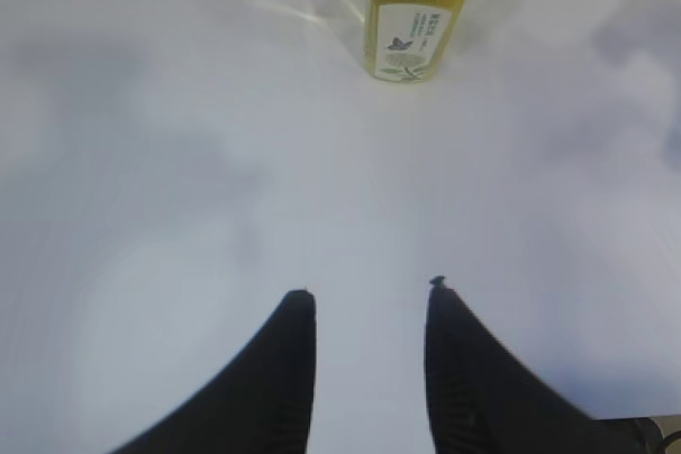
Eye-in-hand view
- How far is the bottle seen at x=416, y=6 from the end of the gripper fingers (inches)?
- 9.8 in
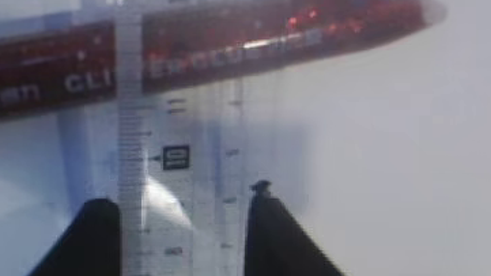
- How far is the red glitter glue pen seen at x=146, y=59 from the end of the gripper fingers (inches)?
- 1.4 in
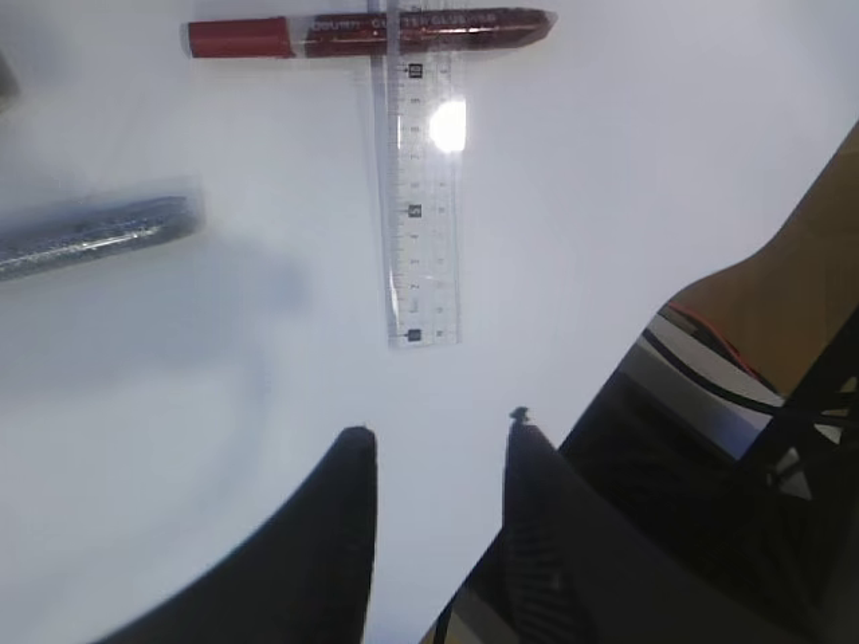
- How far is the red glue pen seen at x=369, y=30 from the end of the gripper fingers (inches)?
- 6.6 in
